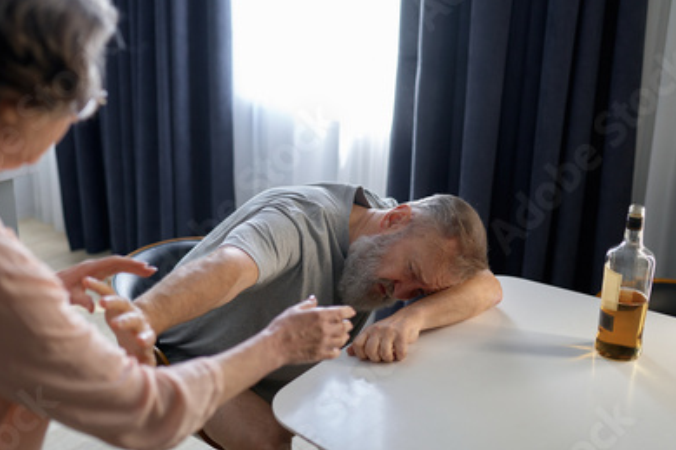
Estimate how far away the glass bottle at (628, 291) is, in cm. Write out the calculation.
Edge pixels: (638, 205), (615, 359)
Real size ≈ 29.2 cm
Apparent size = √((638 − 615)² + (359 − 205)²) = 156 px
Focal length ≈ 830 px
Distance = focal length × real size ÷ apparent size = 830 × 29.2 ÷ 156 = 155.4 cm
